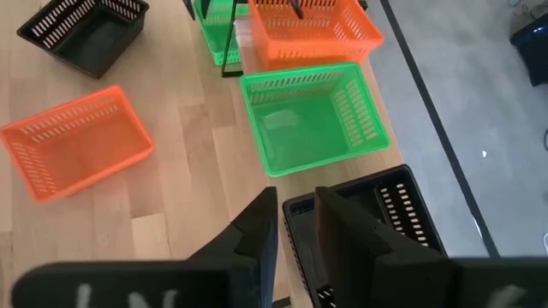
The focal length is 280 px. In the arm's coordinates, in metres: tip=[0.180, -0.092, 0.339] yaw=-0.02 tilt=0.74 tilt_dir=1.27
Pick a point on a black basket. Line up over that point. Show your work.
Black basket: at (401, 202)
Going straight down, the gripper lands at: (224, 241)
Offset right in the picture ≈ 0.188 m
Offset up in the picture ≈ 0.038 m
Picture right, in the arm's axes = (cos(yaw), sin(yaw)) = (cos(-0.02), sin(-0.02)) = (1.000, -0.020)
Picture up, in the arm's axes = (-sin(yaw), cos(yaw)) = (0.020, 1.000)
Move = offset right × picture right + offset up × picture up = 0.188 × (1.000, -0.020) + 0.038 × (0.020, 1.000) = (0.189, 0.034) m
New position = tip + move = (0.180, -0.092) + (0.189, 0.034) = (0.369, -0.058) m
Length of the move = √(0.189² + 0.034²) = 0.192 m
Lined up before the move (within 0.02 m)? 0.192 ≥ 0.02, so no
